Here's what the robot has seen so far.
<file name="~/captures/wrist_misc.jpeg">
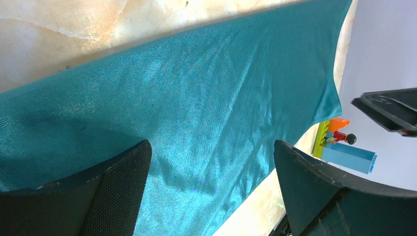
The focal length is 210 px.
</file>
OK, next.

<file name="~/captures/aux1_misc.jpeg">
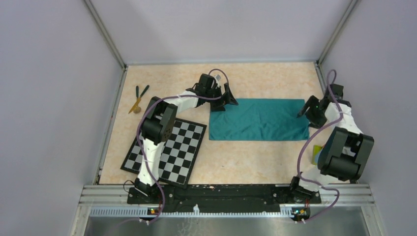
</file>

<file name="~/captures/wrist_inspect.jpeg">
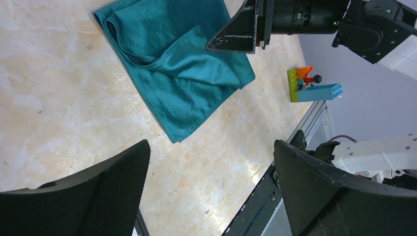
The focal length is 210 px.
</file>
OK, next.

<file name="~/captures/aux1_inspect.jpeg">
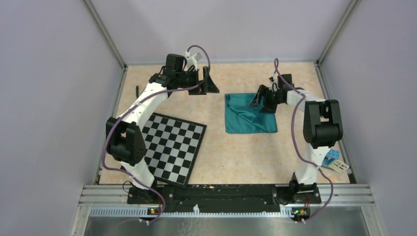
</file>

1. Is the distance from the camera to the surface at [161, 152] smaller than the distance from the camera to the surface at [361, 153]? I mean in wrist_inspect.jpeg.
yep
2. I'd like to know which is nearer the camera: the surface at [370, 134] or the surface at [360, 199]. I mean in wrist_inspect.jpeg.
the surface at [360, 199]
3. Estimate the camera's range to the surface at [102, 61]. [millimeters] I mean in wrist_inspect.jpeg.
291 mm
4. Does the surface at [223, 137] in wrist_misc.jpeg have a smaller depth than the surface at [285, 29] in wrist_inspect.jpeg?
yep
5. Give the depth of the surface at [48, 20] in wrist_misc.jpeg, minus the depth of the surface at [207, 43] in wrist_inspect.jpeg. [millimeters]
-244 mm
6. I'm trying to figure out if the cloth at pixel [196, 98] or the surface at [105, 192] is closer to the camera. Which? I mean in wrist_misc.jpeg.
the surface at [105, 192]
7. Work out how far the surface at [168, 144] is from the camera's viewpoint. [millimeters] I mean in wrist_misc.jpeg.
168 mm
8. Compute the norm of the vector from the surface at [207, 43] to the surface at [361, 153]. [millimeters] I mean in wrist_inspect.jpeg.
394 mm
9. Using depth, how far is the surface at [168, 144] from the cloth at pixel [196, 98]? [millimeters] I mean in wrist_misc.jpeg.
44 mm
